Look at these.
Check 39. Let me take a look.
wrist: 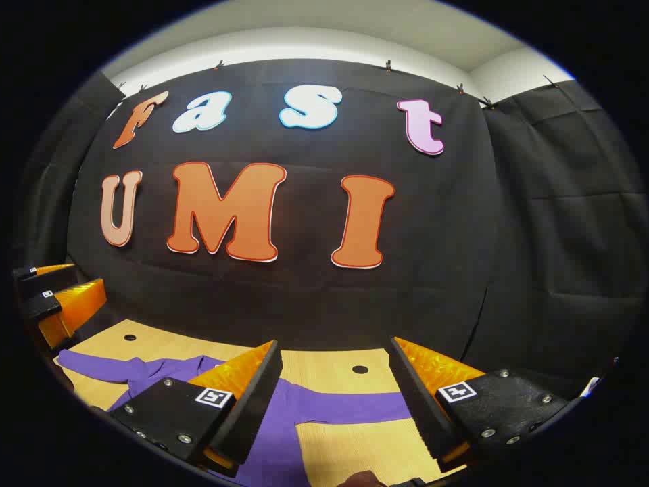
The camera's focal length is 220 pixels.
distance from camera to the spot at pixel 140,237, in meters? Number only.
0.528
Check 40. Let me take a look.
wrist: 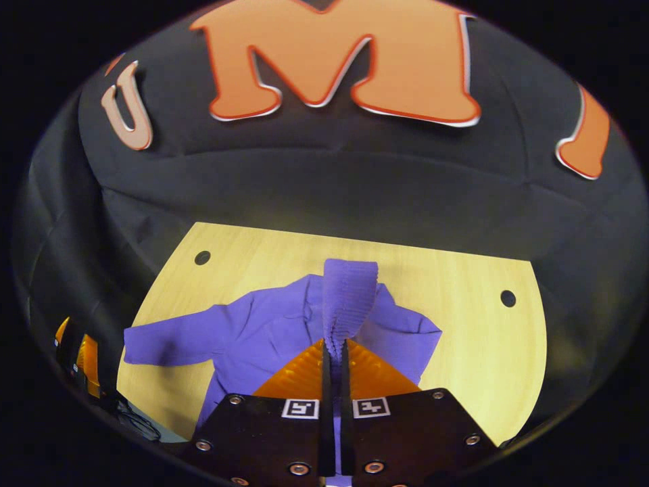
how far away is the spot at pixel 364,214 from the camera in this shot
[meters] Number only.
0.429
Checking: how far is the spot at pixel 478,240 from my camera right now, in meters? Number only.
0.413
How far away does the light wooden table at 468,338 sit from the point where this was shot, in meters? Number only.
0.343
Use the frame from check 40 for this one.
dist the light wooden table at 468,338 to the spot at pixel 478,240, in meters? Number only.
0.252
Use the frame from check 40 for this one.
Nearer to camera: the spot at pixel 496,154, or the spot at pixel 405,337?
spot at pixel 496,154
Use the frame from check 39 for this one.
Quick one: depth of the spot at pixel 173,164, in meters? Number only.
0.506
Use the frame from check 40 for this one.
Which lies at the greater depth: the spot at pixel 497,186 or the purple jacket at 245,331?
purple jacket at 245,331
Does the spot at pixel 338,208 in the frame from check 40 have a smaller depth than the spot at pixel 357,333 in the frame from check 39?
Yes
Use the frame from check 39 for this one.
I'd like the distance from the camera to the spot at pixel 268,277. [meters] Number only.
0.599
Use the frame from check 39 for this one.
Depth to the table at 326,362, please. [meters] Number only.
0.610
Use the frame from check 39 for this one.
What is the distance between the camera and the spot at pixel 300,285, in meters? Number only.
0.617
